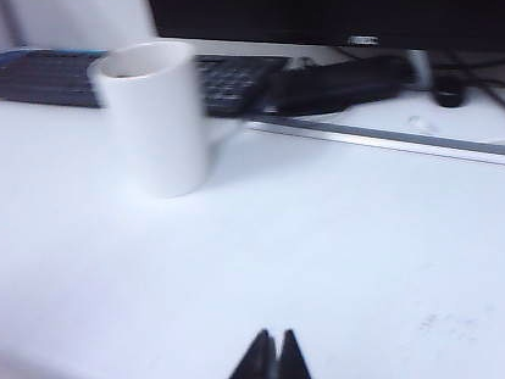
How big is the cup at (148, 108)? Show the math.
Physical span ≈ 14.1 cm
Edges: (139, 44), (162, 196)
Apparent span = √((162 − 139)² + (196 − 44)²) = 154 px
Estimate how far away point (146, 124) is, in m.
0.466
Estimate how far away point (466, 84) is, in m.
0.624
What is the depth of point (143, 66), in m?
0.515
